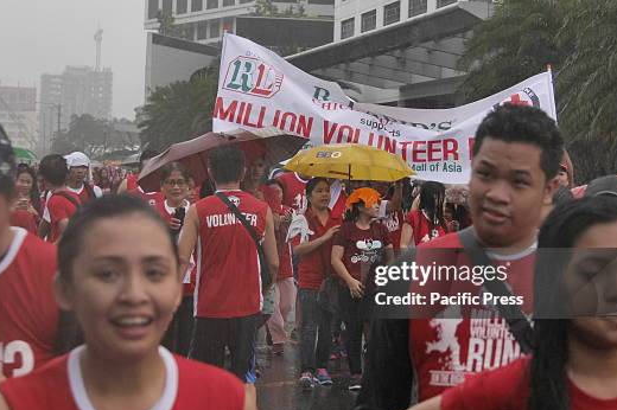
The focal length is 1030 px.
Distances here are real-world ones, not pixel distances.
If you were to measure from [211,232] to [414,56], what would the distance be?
24398mm

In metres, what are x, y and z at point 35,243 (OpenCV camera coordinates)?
(-0.69, 0.10, 2.58)

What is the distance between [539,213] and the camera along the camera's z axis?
2586mm

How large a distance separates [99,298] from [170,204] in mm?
5709

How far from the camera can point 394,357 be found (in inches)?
104

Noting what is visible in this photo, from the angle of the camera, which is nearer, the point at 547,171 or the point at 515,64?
the point at 547,171

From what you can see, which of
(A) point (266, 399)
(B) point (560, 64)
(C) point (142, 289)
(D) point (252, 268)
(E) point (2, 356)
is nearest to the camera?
(C) point (142, 289)

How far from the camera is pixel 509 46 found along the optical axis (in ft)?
72.7

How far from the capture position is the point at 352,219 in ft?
24.9

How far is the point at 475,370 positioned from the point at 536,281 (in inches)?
19.5

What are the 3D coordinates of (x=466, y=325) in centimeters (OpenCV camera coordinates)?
(39, 30, 255)

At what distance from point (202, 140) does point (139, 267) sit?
6.08 meters

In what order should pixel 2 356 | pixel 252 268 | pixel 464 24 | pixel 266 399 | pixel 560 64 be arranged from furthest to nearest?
pixel 464 24, pixel 560 64, pixel 266 399, pixel 252 268, pixel 2 356

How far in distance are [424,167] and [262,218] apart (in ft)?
8.73

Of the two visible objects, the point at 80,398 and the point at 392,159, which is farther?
the point at 392,159

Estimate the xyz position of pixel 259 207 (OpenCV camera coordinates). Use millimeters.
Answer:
(-301, 18, 6313)

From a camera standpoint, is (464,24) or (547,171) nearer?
(547,171)

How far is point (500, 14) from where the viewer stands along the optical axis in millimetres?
22248

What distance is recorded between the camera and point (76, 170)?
327 inches

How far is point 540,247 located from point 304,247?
605 centimetres

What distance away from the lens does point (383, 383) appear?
2656mm

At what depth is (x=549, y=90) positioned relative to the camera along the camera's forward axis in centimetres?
816

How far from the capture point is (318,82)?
864 centimetres
